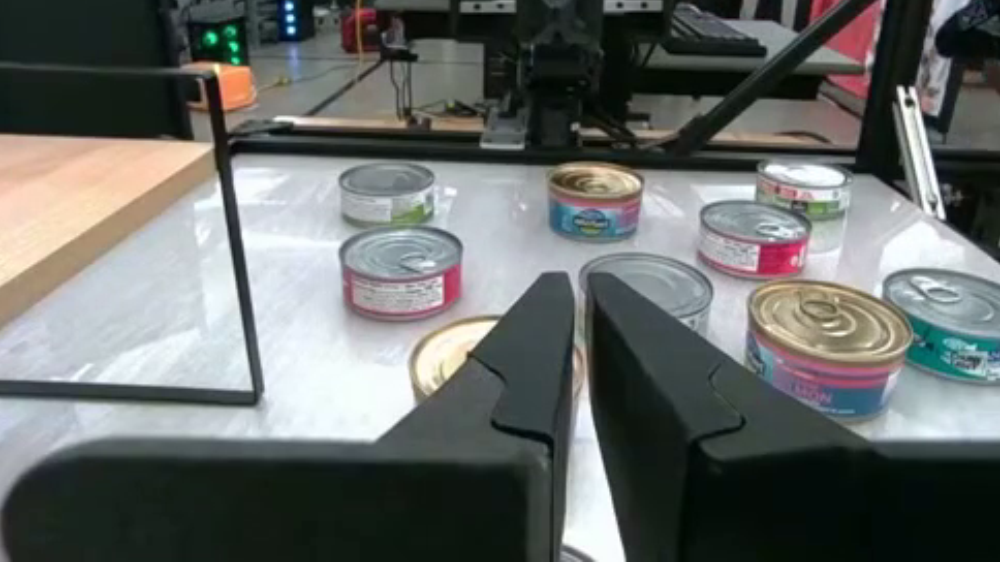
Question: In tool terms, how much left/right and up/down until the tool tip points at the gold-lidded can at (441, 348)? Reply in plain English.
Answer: Move 4.7 centimetres to the left and 13.3 centimetres down to align with the gold-lidded can at (441, 348).

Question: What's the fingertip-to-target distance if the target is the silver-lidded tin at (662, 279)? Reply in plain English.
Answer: Around 33.9 centimetres, I'd say.

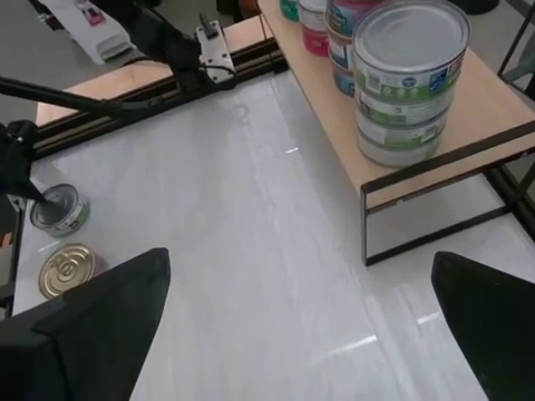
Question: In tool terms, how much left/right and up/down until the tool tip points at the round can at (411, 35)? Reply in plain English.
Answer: Move 9.7 centimetres to the right and 7.9 centimetres up to align with the round can at (411, 35).

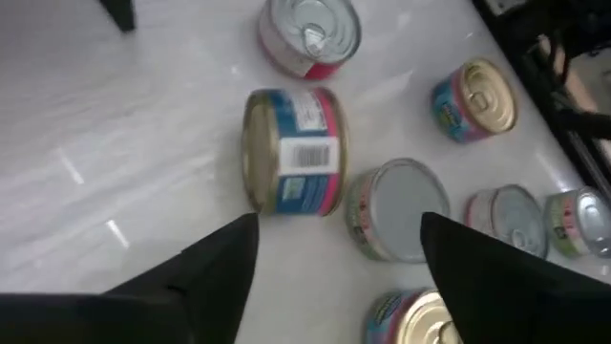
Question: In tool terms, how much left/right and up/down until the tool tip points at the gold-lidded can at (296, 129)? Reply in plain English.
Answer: Move 1.6 centimetres to the left and 2.2 centimetres up to align with the gold-lidded can at (296, 129).

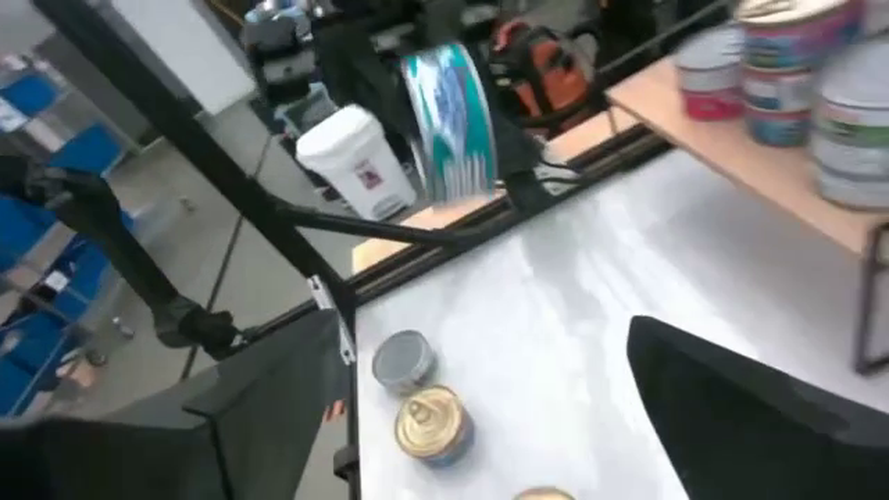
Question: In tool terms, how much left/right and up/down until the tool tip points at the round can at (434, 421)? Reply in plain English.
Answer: Move 2.5 centimetres to the left and 30.5 centimetres down to align with the round can at (434, 421).

